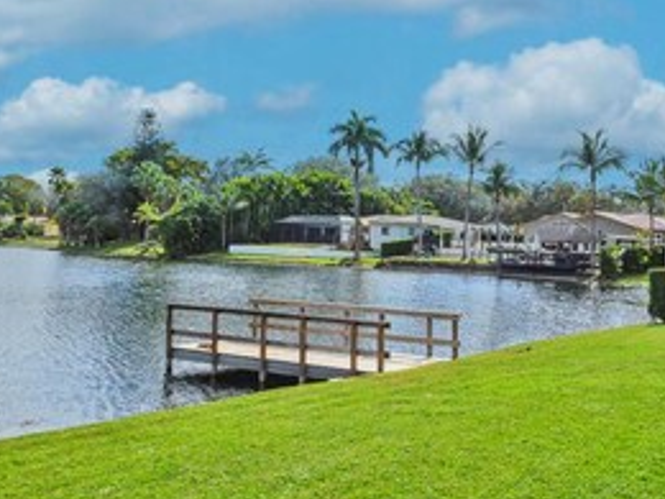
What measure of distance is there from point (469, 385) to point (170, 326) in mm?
10871

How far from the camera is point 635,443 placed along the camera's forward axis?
760 centimetres

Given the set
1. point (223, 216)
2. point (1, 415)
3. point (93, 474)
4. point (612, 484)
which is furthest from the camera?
point (223, 216)

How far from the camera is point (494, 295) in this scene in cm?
4163

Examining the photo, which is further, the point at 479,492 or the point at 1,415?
the point at 1,415

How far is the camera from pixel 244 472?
769 centimetres

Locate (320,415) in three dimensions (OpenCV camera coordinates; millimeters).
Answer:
(-93, 1753, 10269)

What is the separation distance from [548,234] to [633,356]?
58.3 meters

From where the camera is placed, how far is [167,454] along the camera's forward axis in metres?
8.74

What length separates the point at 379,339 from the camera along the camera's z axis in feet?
58.9

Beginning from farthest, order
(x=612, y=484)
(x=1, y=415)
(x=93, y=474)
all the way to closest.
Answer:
(x=1, y=415), (x=93, y=474), (x=612, y=484)

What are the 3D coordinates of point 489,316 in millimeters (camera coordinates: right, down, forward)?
(5309, 2247, 31925)

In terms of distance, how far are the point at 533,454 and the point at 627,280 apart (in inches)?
1813

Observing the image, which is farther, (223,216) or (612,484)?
(223,216)

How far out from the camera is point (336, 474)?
7373 millimetres

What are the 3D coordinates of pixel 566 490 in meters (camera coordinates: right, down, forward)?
(1.60, 1.65, 6.44)

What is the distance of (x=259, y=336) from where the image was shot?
2067 cm

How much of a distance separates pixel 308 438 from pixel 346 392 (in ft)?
12.4

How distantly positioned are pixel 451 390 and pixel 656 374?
2.52 metres

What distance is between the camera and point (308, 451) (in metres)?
8.28

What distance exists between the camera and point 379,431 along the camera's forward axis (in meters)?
8.99

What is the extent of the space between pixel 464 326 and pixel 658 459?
71.1 feet

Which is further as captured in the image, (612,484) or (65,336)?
(65,336)
